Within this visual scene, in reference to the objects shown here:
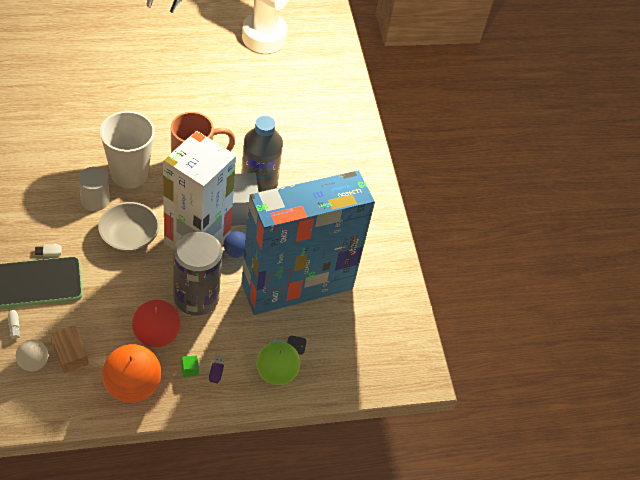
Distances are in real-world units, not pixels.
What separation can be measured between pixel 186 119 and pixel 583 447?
1.339 m

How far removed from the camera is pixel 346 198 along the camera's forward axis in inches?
53.70

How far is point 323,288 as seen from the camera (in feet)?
4.924

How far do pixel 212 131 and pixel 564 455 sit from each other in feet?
4.221

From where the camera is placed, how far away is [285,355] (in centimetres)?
139.3

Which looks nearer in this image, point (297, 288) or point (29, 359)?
point (29, 359)

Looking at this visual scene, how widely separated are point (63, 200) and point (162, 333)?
1.025 ft

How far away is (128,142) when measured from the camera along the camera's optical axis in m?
1.601

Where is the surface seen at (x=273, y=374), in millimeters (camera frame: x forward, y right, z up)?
(1389, -63, -182)

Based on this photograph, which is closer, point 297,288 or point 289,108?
point 297,288

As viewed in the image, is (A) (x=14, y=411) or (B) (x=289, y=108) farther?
(B) (x=289, y=108)

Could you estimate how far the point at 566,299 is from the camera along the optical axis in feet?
8.689

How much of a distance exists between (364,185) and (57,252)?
0.471 meters

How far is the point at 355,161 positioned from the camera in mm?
1688

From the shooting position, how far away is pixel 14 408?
4.467ft

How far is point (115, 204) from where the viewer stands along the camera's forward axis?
5.183 ft

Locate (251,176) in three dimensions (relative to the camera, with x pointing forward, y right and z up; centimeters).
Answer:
(157.0, -10.5, 9.7)
